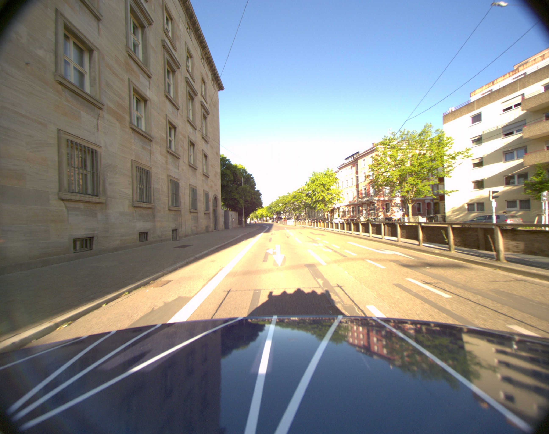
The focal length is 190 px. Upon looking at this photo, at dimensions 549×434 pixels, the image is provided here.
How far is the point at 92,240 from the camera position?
7842mm

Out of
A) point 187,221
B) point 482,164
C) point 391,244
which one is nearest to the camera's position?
point 391,244

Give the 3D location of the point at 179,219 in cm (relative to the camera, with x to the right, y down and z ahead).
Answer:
(-741, -2, 1481)

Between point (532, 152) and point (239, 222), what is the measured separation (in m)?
41.7

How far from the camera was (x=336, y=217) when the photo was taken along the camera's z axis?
156 feet

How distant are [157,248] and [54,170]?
5567mm

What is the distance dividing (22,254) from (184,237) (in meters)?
9.82

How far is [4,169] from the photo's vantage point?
5.33 meters

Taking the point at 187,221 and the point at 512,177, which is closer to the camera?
the point at 187,221

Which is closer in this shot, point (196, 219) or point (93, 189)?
point (93, 189)

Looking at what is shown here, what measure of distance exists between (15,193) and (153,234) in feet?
20.7

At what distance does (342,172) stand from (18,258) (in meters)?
56.6

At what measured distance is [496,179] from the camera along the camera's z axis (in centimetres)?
2242

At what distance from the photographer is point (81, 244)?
762cm

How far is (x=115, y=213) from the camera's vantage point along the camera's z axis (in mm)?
8983

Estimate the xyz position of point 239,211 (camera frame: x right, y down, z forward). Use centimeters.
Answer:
(-809, -174, 4270)

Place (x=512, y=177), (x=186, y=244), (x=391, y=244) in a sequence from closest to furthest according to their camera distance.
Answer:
1. (x=391, y=244)
2. (x=186, y=244)
3. (x=512, y=177)

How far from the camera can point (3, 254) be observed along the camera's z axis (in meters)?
5.26

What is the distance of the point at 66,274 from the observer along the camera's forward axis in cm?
593

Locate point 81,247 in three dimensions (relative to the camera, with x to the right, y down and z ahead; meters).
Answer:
(-7.73, 1.13, 7.68)

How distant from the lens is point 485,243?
5658 mm

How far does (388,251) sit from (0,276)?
1263 cm

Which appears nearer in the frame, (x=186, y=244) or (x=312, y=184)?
(x=186, y=244)
